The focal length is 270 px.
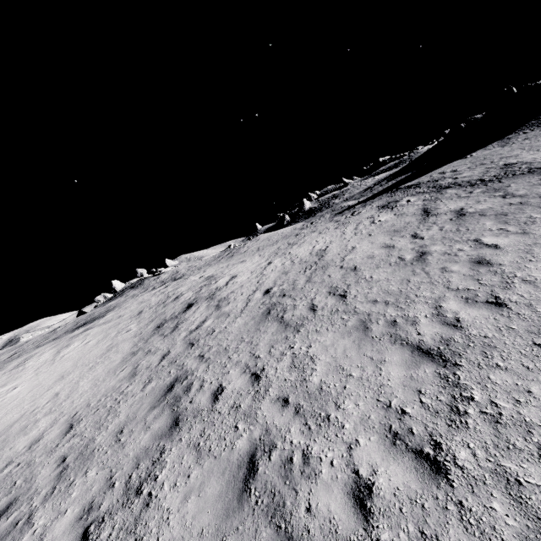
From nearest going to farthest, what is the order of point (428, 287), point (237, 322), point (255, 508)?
1. point (255, 508)
2. point (428, 287)
3. point (237, 322)

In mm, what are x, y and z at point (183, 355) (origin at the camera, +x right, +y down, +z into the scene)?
(-3098, 3038, 9672)

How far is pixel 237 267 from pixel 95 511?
18040 millimetres

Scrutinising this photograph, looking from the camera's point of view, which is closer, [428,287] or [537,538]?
[537,538]

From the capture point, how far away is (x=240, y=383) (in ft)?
22.9

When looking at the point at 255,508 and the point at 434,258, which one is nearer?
the point at 255,508

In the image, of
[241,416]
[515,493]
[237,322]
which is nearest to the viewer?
[515,493]

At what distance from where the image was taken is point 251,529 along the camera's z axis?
12.5ft

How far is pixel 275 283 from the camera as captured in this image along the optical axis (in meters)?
13.4

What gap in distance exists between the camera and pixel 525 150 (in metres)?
17.8

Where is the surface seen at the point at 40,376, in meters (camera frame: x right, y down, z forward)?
(-10.10, 4.67, 11.91)

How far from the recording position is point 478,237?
9.26m

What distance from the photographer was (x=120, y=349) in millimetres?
12180

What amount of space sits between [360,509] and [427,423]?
1.62 meters

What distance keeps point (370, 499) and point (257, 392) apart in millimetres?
3261

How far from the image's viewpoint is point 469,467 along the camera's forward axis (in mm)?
3512

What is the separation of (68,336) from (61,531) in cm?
1401

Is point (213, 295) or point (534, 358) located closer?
point (534, 358)

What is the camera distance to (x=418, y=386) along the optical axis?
193 inches

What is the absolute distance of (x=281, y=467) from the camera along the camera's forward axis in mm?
4488

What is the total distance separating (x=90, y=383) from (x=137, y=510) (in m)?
6.91

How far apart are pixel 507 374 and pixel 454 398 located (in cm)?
99

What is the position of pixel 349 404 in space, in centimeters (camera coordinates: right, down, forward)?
(149, 253, 511)
